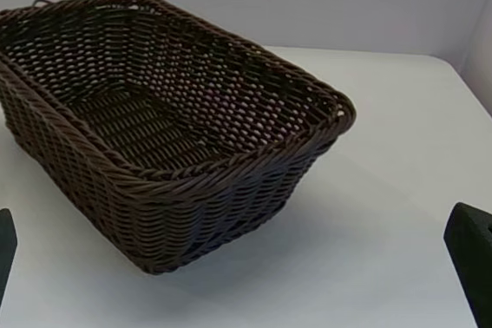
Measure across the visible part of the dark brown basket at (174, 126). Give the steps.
True size ≈ 19.0 cm
Opposite edges: (58, 185), (208, 23)
Apparent size = √((208 − 58)² + (185 − 23)²) = 221 px
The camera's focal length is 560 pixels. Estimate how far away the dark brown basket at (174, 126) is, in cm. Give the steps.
Distance from the camera = focal length × true size ÷ apparent size = 560 × 19.0 ÷ 221 = 48.1 cm
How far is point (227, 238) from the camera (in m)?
0.42
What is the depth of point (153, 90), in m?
0.55
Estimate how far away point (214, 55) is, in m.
0.48
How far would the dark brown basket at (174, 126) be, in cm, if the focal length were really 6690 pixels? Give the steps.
Distance from the camera = focal length × true size ÷ apparent size = 6690 × 19.0 ÷ 221 = 575.2 cm
